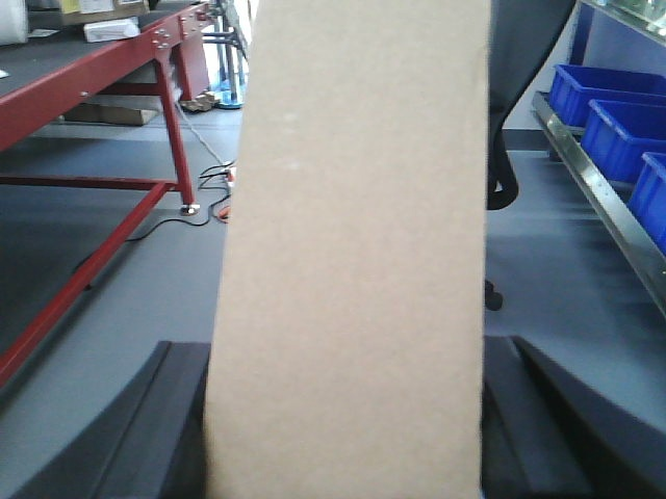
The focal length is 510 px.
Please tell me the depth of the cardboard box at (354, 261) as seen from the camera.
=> Approx. 8.4 centimeters.
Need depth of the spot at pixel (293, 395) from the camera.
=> Approx. 8.1 centimeters.
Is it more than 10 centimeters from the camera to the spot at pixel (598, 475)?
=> No.
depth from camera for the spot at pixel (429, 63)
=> Approx. 9.2 centimeters.
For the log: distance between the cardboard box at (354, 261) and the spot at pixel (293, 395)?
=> Approx. 2.3 centimeters.
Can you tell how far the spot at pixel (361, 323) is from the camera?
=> Approx. 8.2 centimeters.
